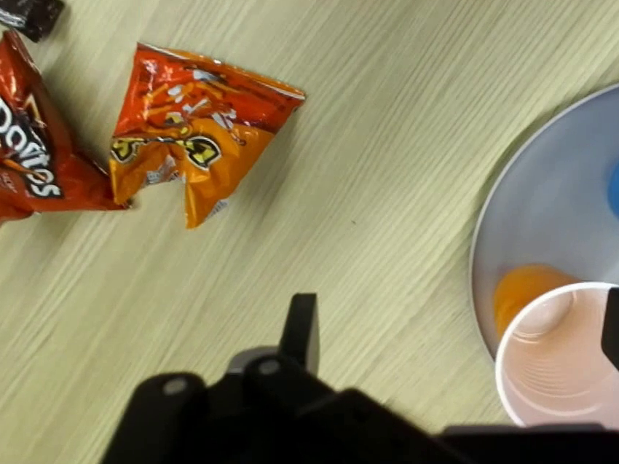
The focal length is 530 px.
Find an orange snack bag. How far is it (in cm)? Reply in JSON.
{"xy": [204, 126], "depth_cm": 34.8}
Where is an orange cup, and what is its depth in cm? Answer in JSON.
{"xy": [568, 359], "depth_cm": 37.1}
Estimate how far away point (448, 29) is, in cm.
35.9
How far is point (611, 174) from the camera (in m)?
0.365
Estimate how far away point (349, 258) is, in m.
0.402
